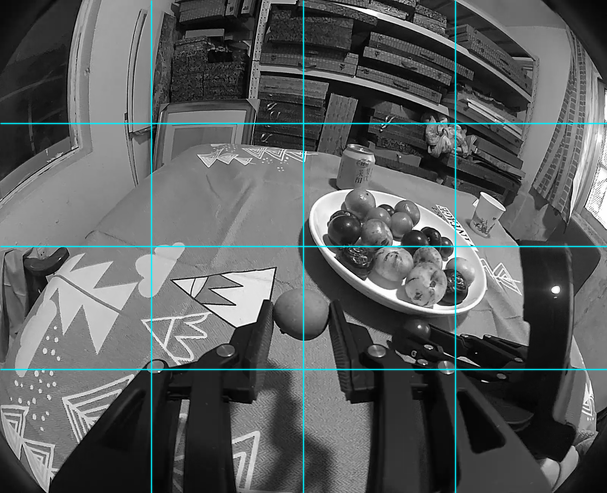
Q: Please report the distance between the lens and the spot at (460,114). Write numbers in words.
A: One hundred two centimetres
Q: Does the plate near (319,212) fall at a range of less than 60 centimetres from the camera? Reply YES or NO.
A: YES
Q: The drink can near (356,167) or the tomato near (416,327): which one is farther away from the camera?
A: The drink can
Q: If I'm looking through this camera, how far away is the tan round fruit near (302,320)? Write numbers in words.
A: Eleven centimetres
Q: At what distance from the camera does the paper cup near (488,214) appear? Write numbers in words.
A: Thirty-nine centimetres
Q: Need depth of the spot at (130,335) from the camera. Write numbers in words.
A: Sixteen centimetres
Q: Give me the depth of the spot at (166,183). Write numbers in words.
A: Thirty-seven centimetres
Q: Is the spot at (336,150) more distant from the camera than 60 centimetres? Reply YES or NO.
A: YES
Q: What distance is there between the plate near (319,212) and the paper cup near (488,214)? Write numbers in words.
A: Forty centimetres
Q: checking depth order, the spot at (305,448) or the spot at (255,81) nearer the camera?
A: The spot at (305,448)
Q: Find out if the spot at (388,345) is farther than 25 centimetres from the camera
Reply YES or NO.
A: NO
